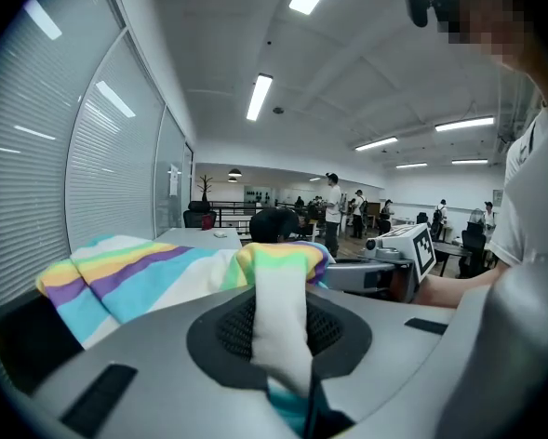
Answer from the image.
depth at the garment located at (280, 312) (m)	0.08
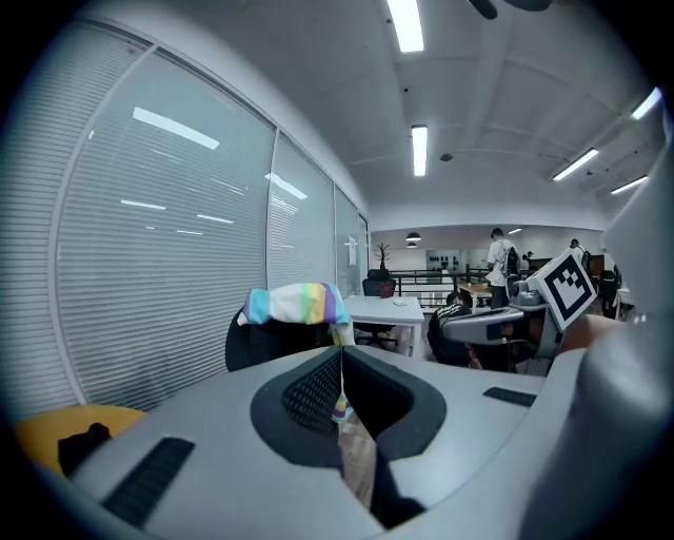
depth at the striped garment located at (294, 305) (m)	0.27
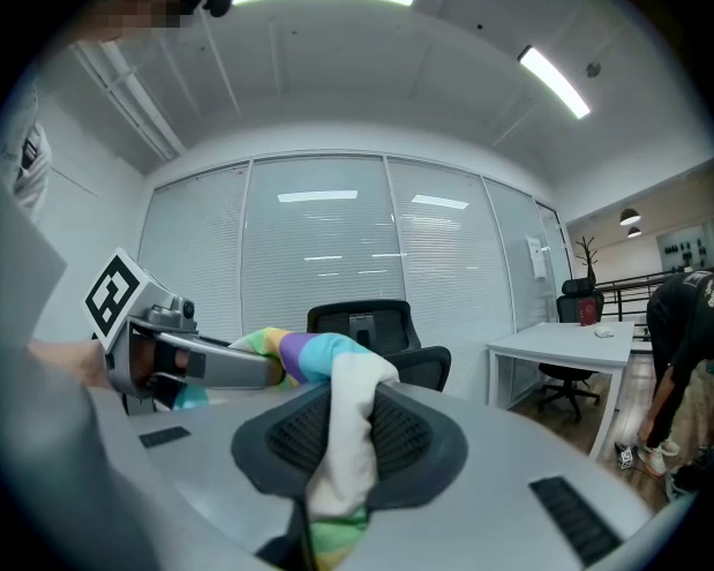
depth at the sock located at (339, 433) (m)	0.08
